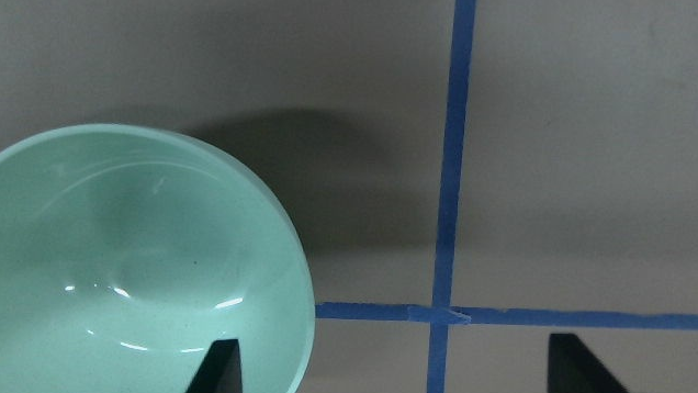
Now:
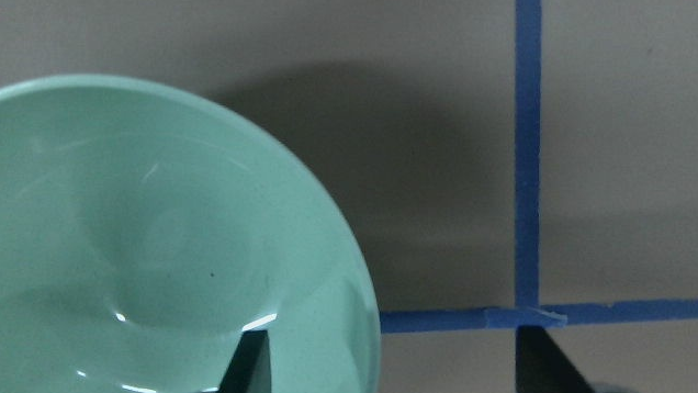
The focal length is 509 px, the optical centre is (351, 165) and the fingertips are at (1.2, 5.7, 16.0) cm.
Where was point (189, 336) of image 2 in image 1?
[173, 309]
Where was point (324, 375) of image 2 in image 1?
[274, 346]
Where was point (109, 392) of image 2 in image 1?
[109, 346]
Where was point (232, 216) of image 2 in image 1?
[215, 219]
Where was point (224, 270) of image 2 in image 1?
[205, 260]
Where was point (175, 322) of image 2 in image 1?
[162, 297]
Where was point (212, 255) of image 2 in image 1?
[196, 248]
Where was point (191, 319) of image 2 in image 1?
[175, 296]
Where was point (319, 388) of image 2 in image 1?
[270, 355]
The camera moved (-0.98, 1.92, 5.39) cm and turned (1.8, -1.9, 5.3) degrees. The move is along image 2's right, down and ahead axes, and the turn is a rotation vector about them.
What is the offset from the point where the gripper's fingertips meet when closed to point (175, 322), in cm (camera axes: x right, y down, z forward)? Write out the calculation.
Match in image 1: (162, 297)
Lens distortion: small
Corrected for the turn = (162, 297) rotated by (-1.8, 1.9, -5.3) degrees = (193, 329)
Parallax in x = 193 - 175 = 18 px
Pixels from centre = 193 - 351 = -158 px
Depth = (focal length * move right - pixels from centre * move ahead) / parallax = (509 * (-0.98) - (-158) * 5.39) / 18 = (-498.82 - (-851.62)) / 18 = 352.8 / 18 = 19.6 cm
Right of the camera = (x - centre x) * depth / focal length = (175 - 351) * 19.6 / 509 = -6.8 cm
Down from the camera = (y - centre y) * depth / focal length = (322 - 165) * 19.6 / 509 = 6.0 cm
Offset = (right, down, depth) - fingertips = (-6.8, 6.0, 19.6) - (1.2, 5.7, 16.0) = (-8.0, 0.3, 3.6) cm
Would the fingertips close on that exact spot? no
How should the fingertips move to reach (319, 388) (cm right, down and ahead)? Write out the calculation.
Match in image 1: (270, 355)
Lens distortion: small
Corrected for the turn = (270, 355) rotated by (-1.8, 1.9, -5.3) degrees = (305, 379)
Parallax in x = 305 - 319 = -14 px
Pixels from centre = 305 - 351 = -46 px
Depth = (focal length * move right - pixels from centre * move ahead) / parallax = (509 * (-0.98) - (-46) * 5.39) / (-14) = (-498.82 - (-247.94)) / (-14) = -250.88 / (-14) = 17.9 cm
Right of the camera = (x - centre x) * depth / focal length = (319 - 351) * 17.9 / 509 = -1.1 cm
Down from the camera = (y - centre y) * depth / focal length = (388 - 165) * 17.9 / 509 = 7.8 cm
Offset = (right, down, depth) - fingertips = (-1.1, 7.8, 17.9) - (1.2, 5.7, 16.0) = (-2.3, 2.1, 1.9) cm
Would the fingertips close on that exact spot? no
